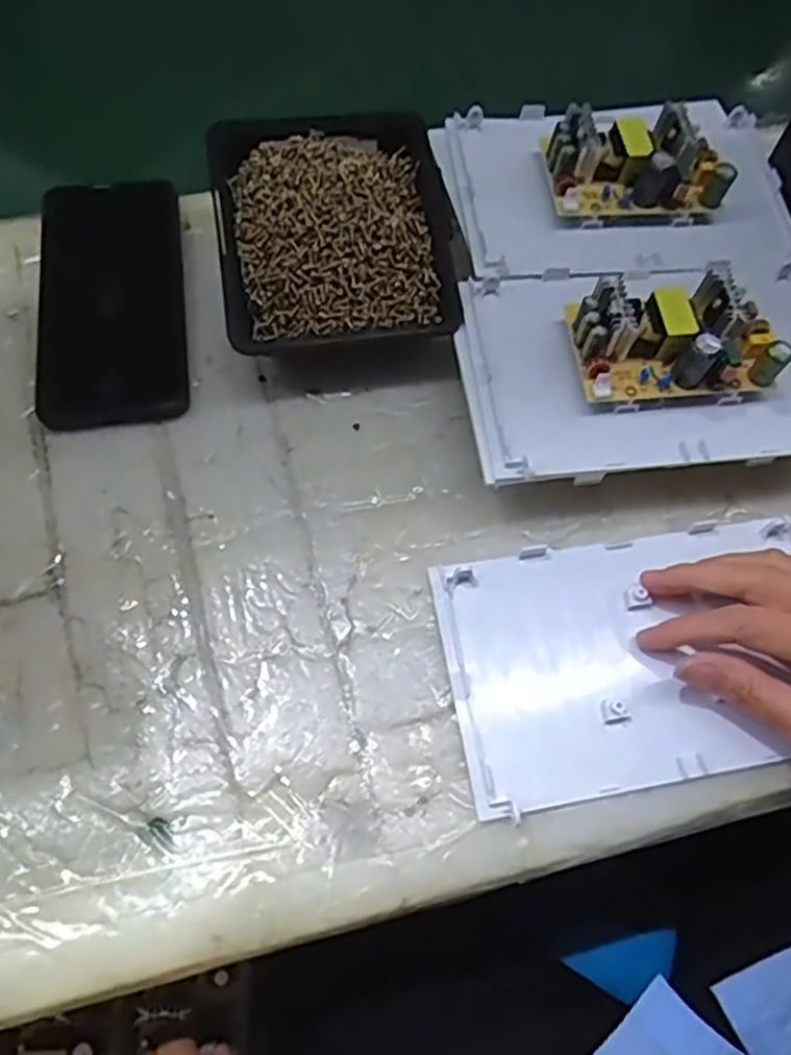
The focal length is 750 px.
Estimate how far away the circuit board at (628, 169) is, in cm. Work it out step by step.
Edge pixels: (547, 174), (737, 169)
Real size ~ 10.7 cm
Size in the image = sqrt((737 - 547)**2 + (174 - 169)**2) = 190 px
Depth = focal length * real size / size in the image = 750 * 10.7 / 190 = 42.2 cm
